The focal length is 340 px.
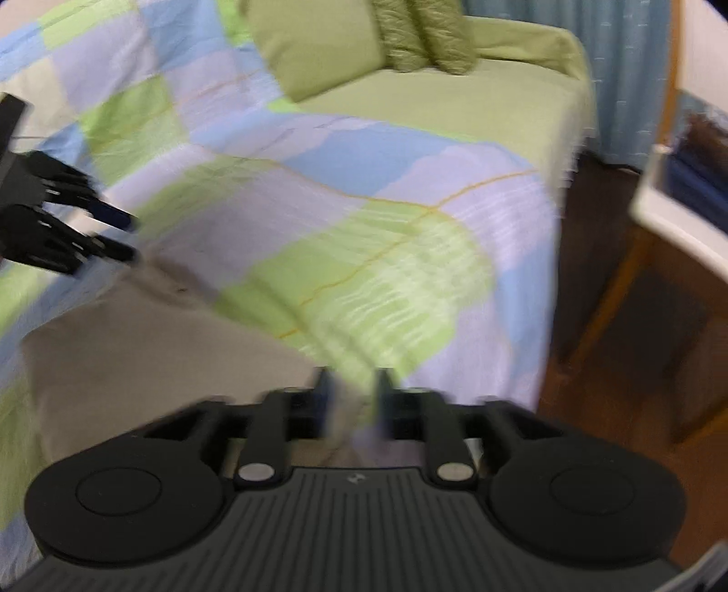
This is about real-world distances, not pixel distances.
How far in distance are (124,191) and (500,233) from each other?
0.537m

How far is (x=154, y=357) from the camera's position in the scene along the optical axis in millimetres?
194

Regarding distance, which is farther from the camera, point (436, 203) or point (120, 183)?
point (120, 183)

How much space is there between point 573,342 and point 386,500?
73.4 cm

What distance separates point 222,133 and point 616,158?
148.3 centimetres

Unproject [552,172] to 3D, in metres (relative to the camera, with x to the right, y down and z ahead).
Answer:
(0.351, -0.229, 0.523)

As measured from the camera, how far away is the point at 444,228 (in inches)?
9.18

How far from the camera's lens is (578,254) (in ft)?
2.569

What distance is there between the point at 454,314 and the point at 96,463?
0.584ft

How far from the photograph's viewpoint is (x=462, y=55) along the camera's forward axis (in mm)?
727

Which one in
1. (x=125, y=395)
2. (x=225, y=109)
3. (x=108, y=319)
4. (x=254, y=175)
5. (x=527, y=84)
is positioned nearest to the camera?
(x=125, y=395)

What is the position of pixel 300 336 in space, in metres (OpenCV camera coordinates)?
(-0.035, 0.022, 0.192)

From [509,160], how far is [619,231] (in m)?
0.824

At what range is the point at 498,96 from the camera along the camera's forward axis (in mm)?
640

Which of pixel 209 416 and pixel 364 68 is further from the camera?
pixel 364 68

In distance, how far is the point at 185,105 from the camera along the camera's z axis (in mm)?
464

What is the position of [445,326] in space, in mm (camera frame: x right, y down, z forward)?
(45, 16, 181)

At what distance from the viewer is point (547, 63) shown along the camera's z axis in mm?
844

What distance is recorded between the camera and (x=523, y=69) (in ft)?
2.692

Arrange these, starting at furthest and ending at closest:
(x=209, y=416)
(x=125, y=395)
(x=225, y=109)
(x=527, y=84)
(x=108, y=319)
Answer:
(x=527, y=84) > (x=225, y=109) > (x=108, y=319) > (x=125, y=395) > (x=209, y=416)

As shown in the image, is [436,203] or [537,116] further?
[537,116]

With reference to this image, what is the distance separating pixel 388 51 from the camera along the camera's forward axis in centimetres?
75.9

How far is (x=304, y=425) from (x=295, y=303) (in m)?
0.130
